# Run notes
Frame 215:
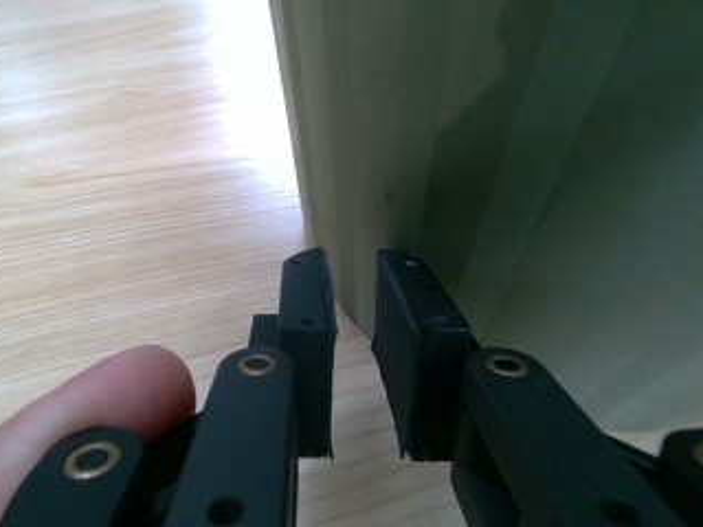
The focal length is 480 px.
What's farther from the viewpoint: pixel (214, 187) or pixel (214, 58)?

pixel (214, 58)

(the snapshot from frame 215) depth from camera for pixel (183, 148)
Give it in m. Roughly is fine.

0.20 m

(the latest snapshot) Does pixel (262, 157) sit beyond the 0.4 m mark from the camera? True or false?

false

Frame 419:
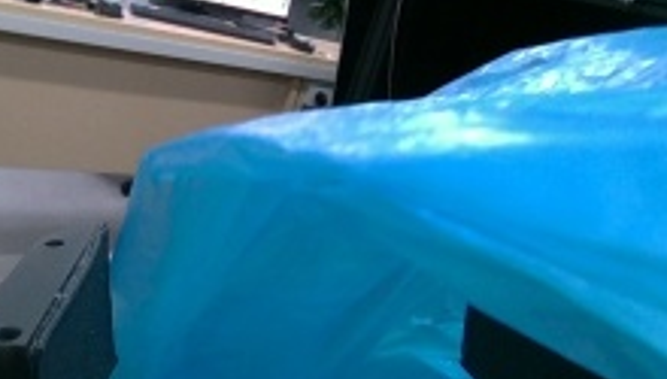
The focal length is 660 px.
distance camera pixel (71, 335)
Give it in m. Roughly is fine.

0.08 m

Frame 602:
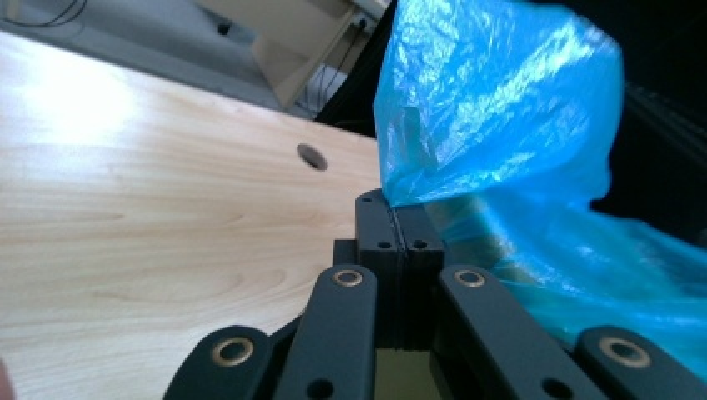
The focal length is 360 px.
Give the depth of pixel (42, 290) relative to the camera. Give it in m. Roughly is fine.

0.19 m

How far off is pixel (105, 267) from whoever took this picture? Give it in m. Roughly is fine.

0.22 m

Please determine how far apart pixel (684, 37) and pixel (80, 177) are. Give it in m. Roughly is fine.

1.42 m

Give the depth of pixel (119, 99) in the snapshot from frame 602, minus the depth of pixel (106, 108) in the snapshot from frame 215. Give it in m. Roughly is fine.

0.10 m

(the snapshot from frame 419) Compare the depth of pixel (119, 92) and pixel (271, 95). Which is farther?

pixel (271, 95)

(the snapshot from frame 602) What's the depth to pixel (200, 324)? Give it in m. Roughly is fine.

0.24 m

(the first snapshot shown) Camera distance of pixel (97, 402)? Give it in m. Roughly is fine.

0.06 m

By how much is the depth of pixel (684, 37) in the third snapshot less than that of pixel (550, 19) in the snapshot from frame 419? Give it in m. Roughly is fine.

0.38 m

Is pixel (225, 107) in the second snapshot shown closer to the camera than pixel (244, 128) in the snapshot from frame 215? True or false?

false

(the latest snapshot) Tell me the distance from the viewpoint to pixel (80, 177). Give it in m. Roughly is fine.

0.25 m

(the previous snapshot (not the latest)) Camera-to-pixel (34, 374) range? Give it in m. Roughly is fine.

0.07 m

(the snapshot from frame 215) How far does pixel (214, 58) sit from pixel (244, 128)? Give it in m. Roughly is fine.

0.07 m

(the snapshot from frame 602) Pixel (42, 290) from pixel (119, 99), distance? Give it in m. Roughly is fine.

0.20 m

